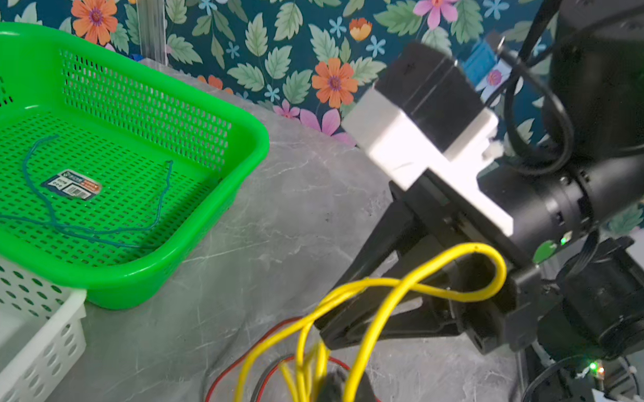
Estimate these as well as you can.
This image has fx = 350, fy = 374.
- How far back from the lens is the surface at [363, 50]?
- 61.0 centimeters
- Tell me the distance from the camera to the surface at [437, 38].
- 56.0 centimeters
- In terms of distance to the camera, which is greater: the surface at [599, 401] or the surface at [173, 112]?
- the surface at [173, 112]
